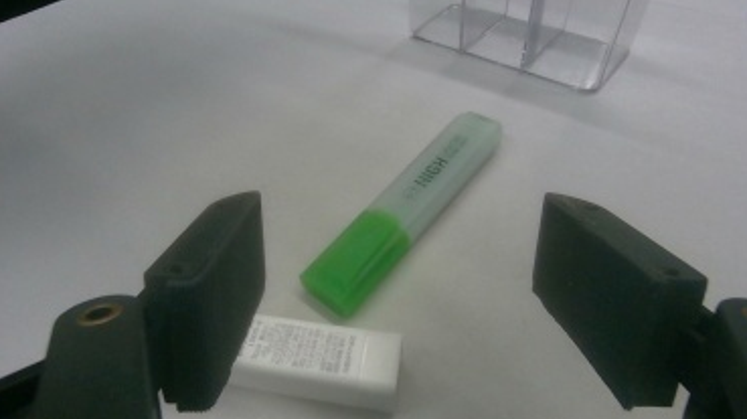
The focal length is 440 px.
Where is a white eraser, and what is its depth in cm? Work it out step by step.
Position in the image: (322, 359)
Opposite edges: (311, 400), (322, 323)
Apparent size = sqrt((322 - 311)**2 + (400 - 323)**2) = 78 px
Actual size ~ 2.4 cm
Depth = focal length * actual size / apparent size = 440 * 2.4 / 78 = 13.5 cm
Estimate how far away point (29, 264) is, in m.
0.198
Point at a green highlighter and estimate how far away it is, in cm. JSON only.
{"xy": [407, 213], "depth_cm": 17.9}
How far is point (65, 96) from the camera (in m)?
0.292
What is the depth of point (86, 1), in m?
0.399
